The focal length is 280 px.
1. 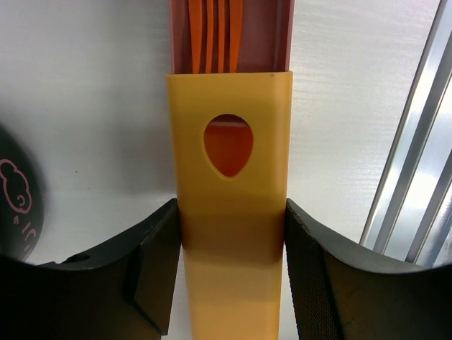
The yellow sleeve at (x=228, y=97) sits 4 inches from the camera.
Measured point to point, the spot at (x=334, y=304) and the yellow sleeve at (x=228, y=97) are 3 inches apart.
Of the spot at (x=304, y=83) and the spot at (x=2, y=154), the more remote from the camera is the spot at (x=304, y=83).
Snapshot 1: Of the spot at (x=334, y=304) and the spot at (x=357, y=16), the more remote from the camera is the spot at (x=357, y=16).
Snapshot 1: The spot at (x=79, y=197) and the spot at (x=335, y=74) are 6 inches apart.
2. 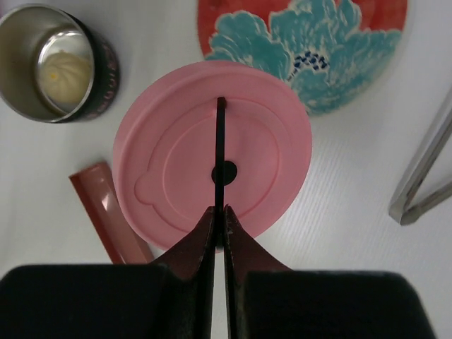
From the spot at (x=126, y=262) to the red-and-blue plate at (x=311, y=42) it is 14 inches.
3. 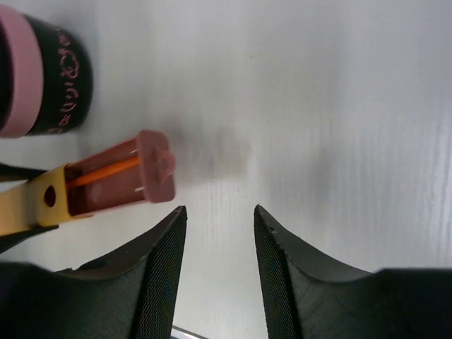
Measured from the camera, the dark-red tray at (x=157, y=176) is 7 inches away.
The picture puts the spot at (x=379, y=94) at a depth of 7 inches.
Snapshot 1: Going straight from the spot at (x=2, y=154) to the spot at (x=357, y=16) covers 7 inches.
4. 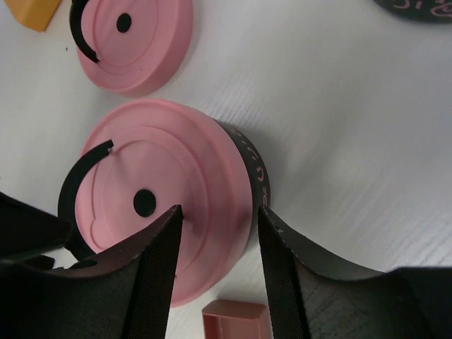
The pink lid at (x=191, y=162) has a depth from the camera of 6 inches.
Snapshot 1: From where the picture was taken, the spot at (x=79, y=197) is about 6 inches away.
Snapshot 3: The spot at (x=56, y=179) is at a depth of 9 inches.
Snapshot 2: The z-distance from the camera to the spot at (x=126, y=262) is 15 inches.
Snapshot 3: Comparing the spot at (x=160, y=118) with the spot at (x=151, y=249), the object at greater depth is the spot at (x=160, y=118).
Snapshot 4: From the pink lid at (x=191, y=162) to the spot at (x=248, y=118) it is 3 inches.
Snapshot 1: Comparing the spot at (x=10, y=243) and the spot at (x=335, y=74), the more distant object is the spot at (x=335, y=74).
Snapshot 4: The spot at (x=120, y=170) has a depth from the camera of 7 inches.
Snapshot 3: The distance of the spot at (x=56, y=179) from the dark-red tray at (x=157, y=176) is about 4 inches.
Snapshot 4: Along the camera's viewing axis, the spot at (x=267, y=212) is 5 inches out.
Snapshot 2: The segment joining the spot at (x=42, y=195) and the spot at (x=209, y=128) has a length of 14 inches.
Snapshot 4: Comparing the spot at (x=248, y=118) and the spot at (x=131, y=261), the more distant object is the spot at (x=248, y=118).
